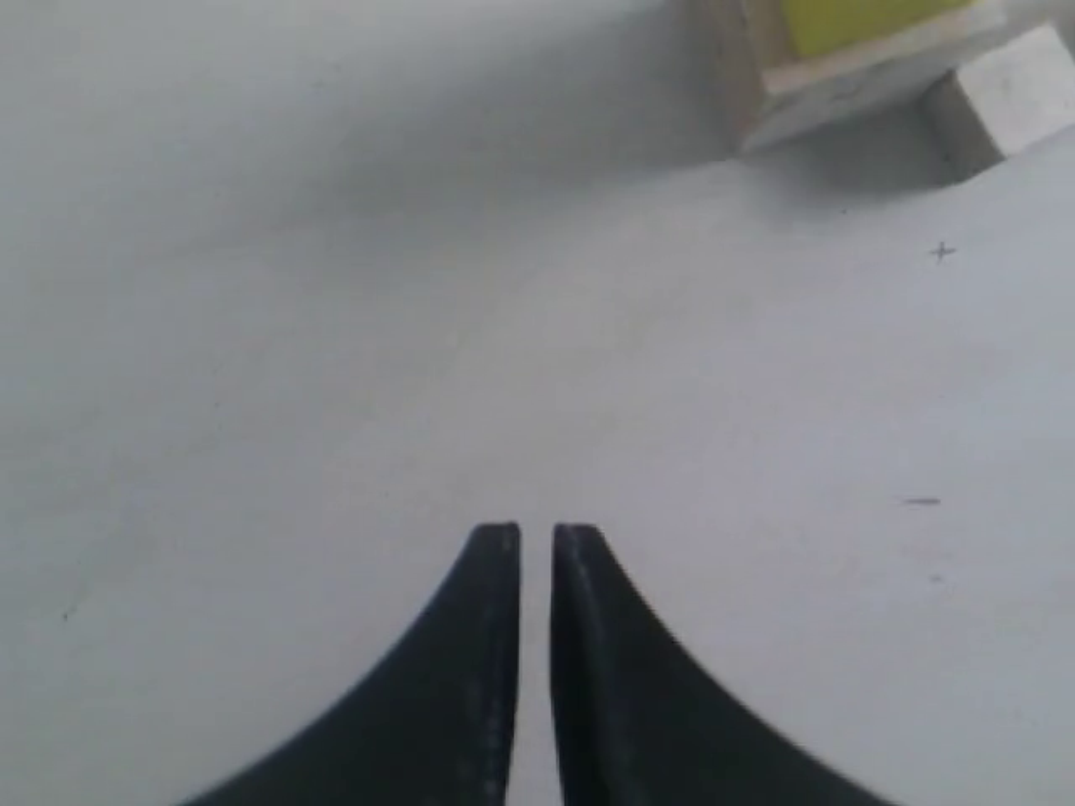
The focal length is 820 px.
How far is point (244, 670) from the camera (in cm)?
37.3
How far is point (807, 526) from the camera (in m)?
0.35
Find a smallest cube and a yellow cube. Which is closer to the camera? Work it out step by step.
Smallest cube: at (1005, 101), depth ≈ 30.8 cm
Yellow cube: at (823, 26), depth ≈ 27.1 cm
Comparison: 27.1 < 30.8
Closer to the camera: yellow cube
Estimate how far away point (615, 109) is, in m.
0.36
